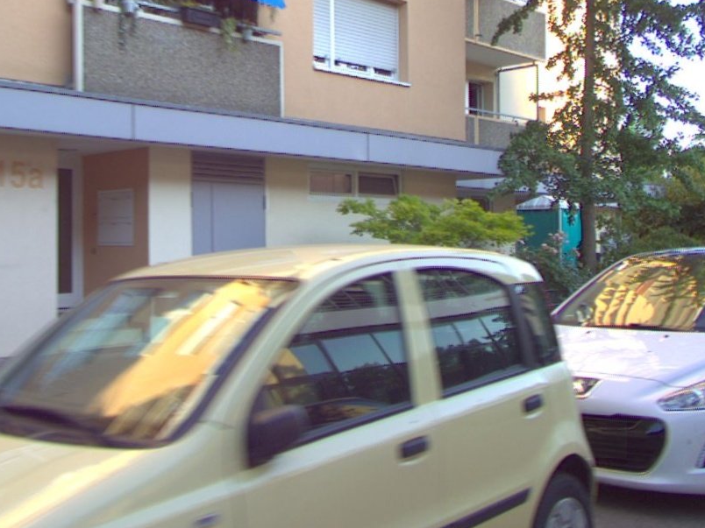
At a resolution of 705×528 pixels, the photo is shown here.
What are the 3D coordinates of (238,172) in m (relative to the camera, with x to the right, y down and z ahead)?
(-1.61, -1.26, 12.26)

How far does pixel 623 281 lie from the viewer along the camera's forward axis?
22.8 feet

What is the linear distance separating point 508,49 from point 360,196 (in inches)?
346

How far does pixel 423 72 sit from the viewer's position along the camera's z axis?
15491mm

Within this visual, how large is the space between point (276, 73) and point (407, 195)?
2674mm

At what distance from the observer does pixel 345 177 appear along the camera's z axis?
559 inches

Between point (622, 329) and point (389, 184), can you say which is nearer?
point (622, 329)

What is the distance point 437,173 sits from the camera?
16.0m

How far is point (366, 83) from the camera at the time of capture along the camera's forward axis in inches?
563

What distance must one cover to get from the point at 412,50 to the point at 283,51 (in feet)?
10.6

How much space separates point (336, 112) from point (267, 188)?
1854mm

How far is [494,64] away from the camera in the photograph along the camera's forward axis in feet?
75.3

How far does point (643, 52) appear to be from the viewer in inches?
701

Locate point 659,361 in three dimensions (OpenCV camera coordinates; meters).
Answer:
(1.76, 0.55, 5.64)

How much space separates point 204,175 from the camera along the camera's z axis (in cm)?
1175

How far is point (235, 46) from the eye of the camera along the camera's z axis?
439 inches

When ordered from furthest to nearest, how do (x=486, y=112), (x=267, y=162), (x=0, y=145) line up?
(x=486, y=112) > (x=267, y=162) > (x=0, y=145)

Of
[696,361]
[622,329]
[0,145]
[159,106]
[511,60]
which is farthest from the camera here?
[511,60]

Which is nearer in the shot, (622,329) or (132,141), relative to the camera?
(622,329)

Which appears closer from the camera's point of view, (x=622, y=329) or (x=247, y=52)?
(x=622, y=329)

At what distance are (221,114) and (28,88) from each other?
279 centimetres

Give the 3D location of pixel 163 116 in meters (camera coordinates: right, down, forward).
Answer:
(-2.25, -1.70, 10.16)

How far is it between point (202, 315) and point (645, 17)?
49.7 feet
